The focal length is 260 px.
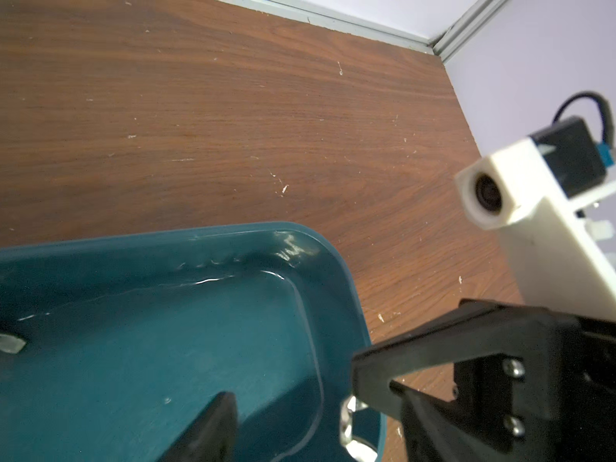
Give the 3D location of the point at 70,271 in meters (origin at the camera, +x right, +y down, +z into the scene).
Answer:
(-0.115, 0.019, 0.128)

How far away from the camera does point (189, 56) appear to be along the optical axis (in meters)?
0.251

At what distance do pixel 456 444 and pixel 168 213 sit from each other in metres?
0.208

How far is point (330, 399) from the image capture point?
21.0 centimetres

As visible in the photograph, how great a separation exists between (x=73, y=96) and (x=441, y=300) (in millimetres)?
404

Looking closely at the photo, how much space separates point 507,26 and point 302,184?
19.64 inches

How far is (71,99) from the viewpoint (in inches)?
7.59

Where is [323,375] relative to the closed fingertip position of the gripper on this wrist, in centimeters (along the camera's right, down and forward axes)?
(1.0, 5.9, 12.3)

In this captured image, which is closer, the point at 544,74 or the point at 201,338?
the point at 201,338

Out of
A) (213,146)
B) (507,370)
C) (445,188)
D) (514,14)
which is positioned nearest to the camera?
(507,370)

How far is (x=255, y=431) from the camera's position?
17.8 centimetres

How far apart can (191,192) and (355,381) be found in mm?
177

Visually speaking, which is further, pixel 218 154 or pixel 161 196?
pixel 218 154

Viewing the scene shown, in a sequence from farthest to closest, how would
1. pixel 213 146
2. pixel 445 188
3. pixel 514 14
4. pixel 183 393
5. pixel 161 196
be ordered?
pixel 514 14 → pixel 445 188 → pixel 213 146 → pixel 161 196 → pixel 183 393

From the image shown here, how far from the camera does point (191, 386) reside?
168 mm

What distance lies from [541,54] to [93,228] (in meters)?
0.649

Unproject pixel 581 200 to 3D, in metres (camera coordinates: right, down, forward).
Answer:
(0.108, -0.011, 0.100)

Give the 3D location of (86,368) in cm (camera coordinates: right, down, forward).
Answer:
(-12.7, 7.4, 14.8)

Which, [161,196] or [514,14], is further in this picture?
[514,14]

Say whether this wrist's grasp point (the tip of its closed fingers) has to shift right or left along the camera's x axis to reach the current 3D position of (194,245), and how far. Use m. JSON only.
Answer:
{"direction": "left", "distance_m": 0.068}

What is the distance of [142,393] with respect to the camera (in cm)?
15.5

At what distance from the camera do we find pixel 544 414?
0.085 meters

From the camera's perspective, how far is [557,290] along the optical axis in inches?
4.22

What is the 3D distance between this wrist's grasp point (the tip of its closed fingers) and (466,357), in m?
0.060

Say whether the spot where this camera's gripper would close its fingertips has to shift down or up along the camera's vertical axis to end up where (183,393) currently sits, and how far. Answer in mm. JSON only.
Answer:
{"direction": "down", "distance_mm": 42}

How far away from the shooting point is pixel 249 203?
0.769 feet

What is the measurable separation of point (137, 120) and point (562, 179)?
26.3 cm
